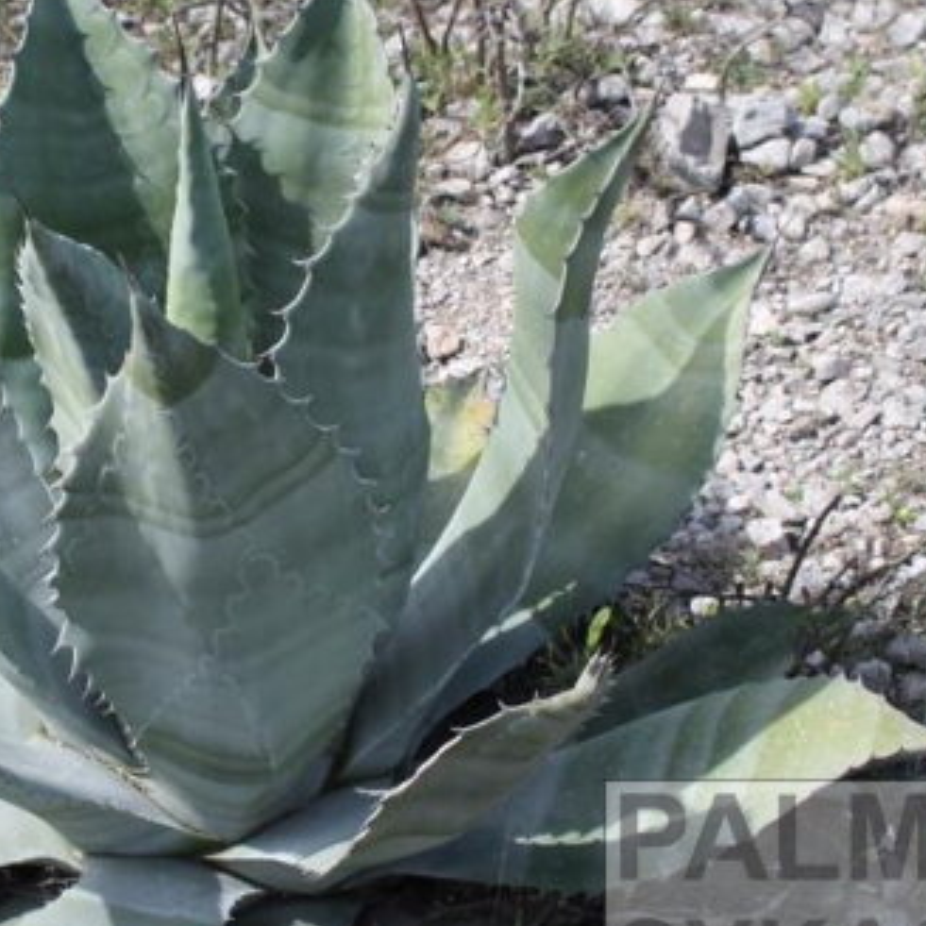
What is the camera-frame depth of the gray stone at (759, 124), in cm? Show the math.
Edges: (731, 119), (797, 119)
Actual size across the line of sight ≈ 10.8 cm
Apparent size = 797 − 731 = 66 px
Focal length ≈ 2180 px
Depth = focal length × actual size / apparent size = 2180 × 10.8 / 66 = 356.7 cm
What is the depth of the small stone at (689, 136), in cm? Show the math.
Edges: (689, 91), (689, 193)
Actual size across the line of sight ≈ 16.2 cm
Apparent size = 193 − 91 = 102 px
Depth = focal length × actual size / apparent size = 2180 × 16.2 / 102 = 346.2 cm
